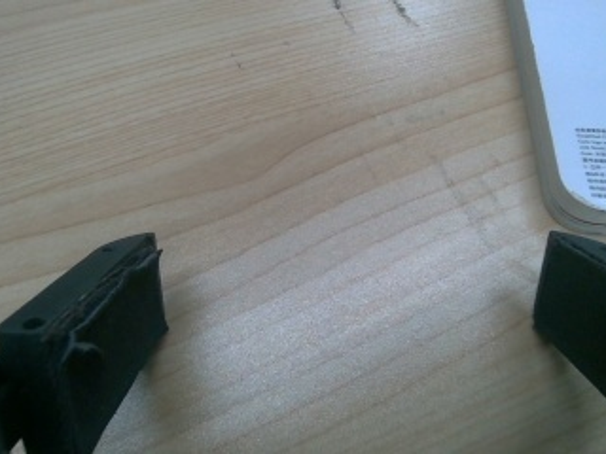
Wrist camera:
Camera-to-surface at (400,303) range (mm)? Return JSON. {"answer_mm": 101}
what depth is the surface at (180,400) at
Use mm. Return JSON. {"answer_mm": 93}
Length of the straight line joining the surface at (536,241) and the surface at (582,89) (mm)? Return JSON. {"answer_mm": 48}
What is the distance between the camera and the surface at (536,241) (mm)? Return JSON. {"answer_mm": 108}
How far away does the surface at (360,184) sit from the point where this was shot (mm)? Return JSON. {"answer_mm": 117}
